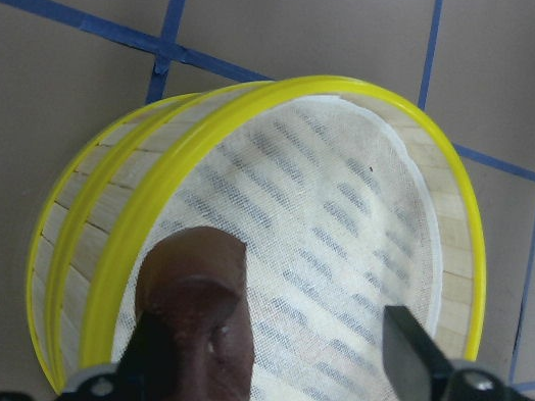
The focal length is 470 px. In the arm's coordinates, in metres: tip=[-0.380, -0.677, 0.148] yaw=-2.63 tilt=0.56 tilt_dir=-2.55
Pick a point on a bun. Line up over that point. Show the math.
Bun: pixel (193, 310)
Where the gripper would land: (130, 242)
Error right in the image ≈ -0.031 m (measured in the arm's xy plane; from this camera angle, the point appears right of the landing spot)
Error up in the image ≈ 0.014 m (measured in the arm's xy plane; from this camera angle, the point appears below the landing spot)
Image right, in the arm's axes = (cos(yaw), sin(yaw)) = (cos(-2.63), sin(-2.63)) = (-0.872, -0.490)
Image up, in the arm's axes = (-sin(yaw), cos(yaw)) = (0.490, -0.872)
Move = error right × image right + error up × image up = -0.031 × (-0.872, -0.490) + 0.014 × (0.490, -0.872) = (0.034, 0.003) m
Target = tip + move = (-0.380, -0.677) + (0.034, 0.003) = (-0.346, -0.674) m
Length of the move = √(0.034² + 0.003²) = 0.034 m
Already lined up (within 0.02 m)? 0.034 ≥ 0.02, so no
